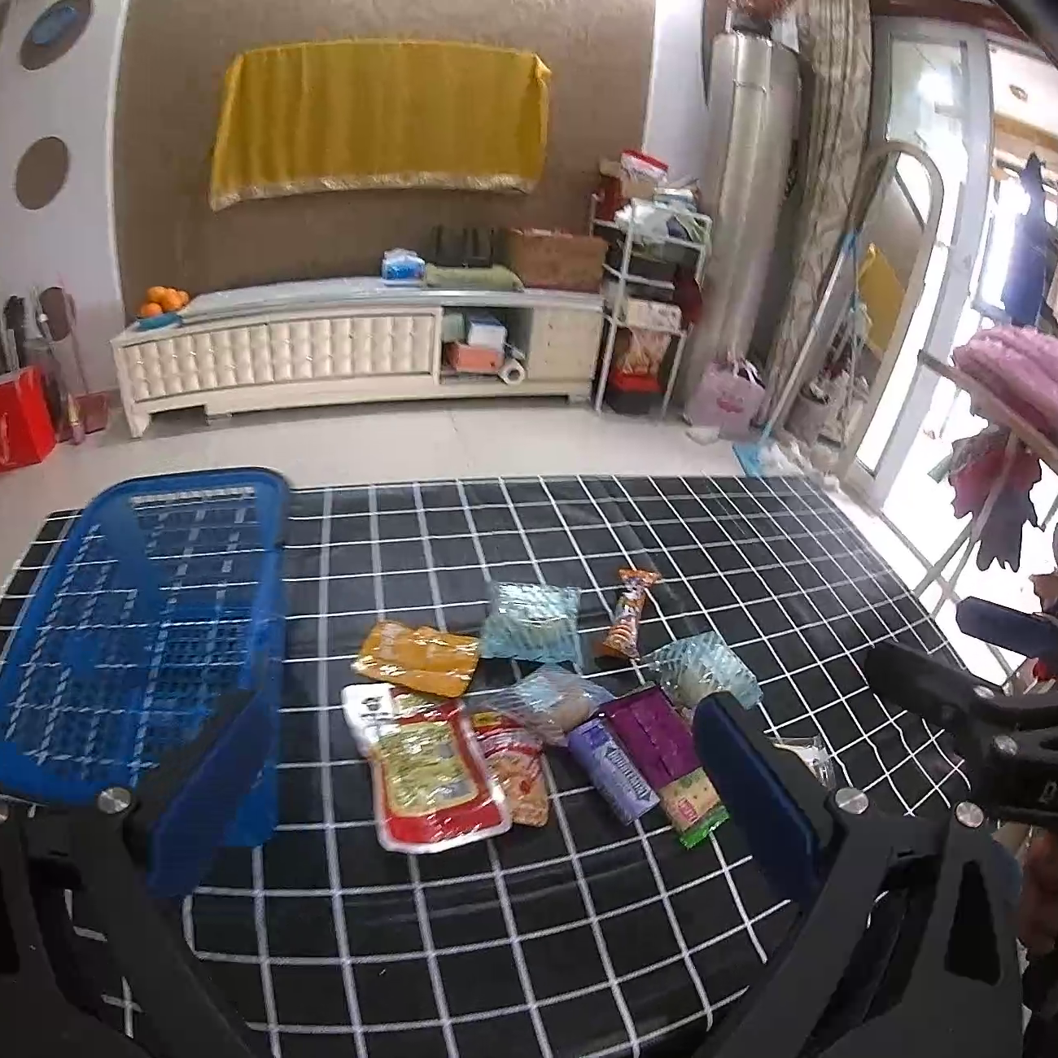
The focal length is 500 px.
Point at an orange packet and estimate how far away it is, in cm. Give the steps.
Pixel: (424, 659)
Edges: (362, 644), (473, 670)
Apparent size = √((473 − 362)² + (670 − 644)²) = 114 px
True size ≈ 9.0 cm
Distance = focal length × true size ÷ apparent size = 500 × 9.0 ÷ 114 = 39.5 cm
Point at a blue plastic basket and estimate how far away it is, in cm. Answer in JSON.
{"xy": [157, 608], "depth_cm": 37.5}
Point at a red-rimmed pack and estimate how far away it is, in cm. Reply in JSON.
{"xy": [438, 798], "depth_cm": 28.5}
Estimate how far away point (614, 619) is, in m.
0.41
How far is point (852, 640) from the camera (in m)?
0.42
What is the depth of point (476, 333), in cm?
156.3
